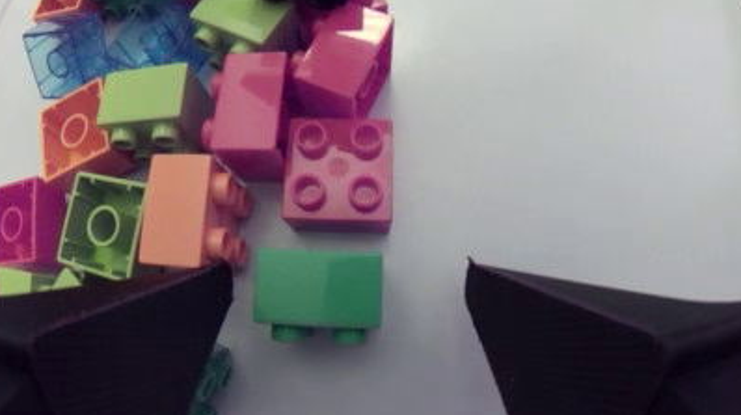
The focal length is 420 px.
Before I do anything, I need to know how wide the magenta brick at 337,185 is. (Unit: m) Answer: 0.031 m
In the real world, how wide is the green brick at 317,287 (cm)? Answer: 1.8 cm
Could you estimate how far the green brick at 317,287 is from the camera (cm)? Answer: 9.9 cm
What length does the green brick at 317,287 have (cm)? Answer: 3.1 cm
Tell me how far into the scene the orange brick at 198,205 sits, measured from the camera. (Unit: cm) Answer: 10.8 cm
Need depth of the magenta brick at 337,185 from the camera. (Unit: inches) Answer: 4.8 in
